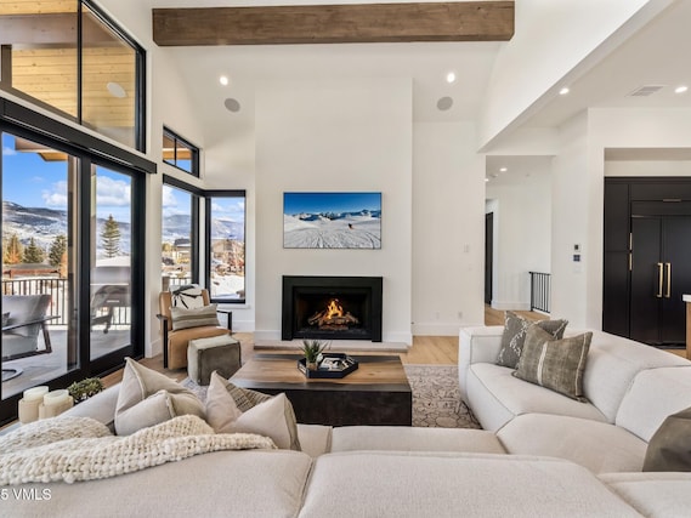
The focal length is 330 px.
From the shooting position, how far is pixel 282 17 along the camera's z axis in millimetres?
4072

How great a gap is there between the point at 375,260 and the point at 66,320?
3.50 metres

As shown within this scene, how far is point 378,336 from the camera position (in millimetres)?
4620

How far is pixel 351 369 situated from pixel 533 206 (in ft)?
21.6

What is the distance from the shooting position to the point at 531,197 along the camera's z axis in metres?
7.25

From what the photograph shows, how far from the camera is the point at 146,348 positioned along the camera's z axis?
4.17 metres

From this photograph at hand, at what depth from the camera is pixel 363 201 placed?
15.2ft

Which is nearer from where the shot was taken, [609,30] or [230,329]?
[609,30]

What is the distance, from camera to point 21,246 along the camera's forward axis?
275 centimetres

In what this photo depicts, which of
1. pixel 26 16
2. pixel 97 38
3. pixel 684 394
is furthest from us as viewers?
pixel 97 38

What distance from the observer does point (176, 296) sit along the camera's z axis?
4.12m

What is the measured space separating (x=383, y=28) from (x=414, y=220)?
266cm

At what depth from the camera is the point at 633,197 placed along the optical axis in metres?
4.33

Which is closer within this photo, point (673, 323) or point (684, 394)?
point (684, 394)

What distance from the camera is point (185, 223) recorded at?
535 centimetres

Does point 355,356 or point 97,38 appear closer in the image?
point 355,356

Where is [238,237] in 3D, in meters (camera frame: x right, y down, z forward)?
(-1.84, -0.38, 5.74)

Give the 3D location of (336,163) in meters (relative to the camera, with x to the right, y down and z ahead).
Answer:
(-0.12, -1.36, 4.69)

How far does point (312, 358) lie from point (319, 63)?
12.9ft

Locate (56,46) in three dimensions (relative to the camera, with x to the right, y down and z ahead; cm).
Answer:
(-263, -194, 306)

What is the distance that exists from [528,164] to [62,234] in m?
6.42

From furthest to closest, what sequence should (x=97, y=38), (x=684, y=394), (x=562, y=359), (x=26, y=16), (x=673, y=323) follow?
(x=673, y=323) → (x=97, y=38) → (x=26, y=16) → (x=562, y=359) → (x=684, y=394)

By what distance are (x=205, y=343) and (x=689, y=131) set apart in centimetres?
638
